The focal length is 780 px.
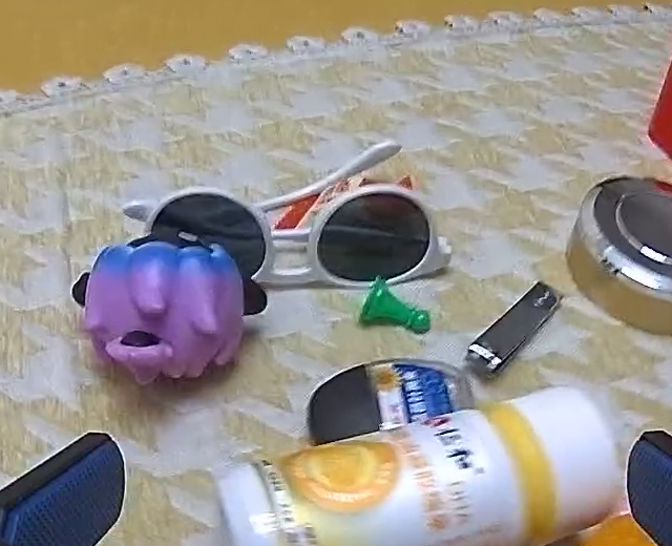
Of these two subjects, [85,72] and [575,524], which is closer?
[575,524]

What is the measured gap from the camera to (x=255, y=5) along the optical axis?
472mm

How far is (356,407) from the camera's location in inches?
9.64

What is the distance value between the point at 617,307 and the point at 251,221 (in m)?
0.146

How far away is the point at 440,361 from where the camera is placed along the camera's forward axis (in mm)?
261

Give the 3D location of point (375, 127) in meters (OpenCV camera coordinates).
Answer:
(0.019, -0.072, 0.385)

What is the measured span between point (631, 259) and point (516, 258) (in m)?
0.051

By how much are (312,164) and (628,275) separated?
15.1 cm

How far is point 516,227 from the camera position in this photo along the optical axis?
337 millimetres

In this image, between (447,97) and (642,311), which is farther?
(447,97)

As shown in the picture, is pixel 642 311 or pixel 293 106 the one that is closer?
pixel 642 311

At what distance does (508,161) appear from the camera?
1.226ft

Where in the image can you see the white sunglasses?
(322,230)

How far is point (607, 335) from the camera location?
294 mm

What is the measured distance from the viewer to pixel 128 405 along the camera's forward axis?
25.6cm

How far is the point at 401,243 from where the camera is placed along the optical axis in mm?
296

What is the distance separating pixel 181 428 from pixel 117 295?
1.93 inches

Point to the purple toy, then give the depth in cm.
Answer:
(166, 313), 23.5 cm

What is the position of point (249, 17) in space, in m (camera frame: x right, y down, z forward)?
(-0.054, -0.156, 0.462)
